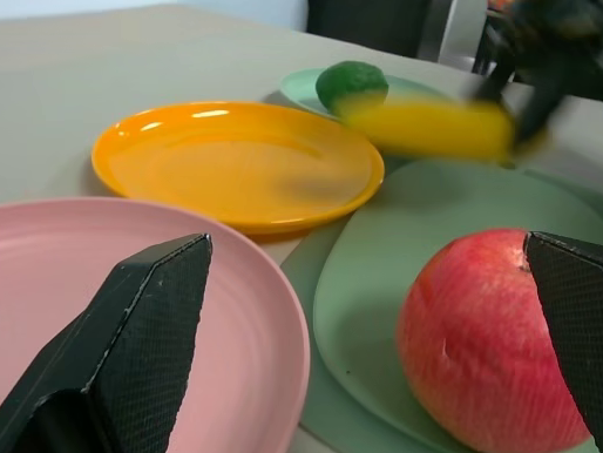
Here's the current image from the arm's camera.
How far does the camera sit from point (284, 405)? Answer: 0.156 metres
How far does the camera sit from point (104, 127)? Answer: 0.370 metres
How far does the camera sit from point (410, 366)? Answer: 0.161 metres
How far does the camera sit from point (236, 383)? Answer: 0.174 metres
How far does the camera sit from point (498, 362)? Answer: 0.134 metres
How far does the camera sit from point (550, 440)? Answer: 0.138 metres
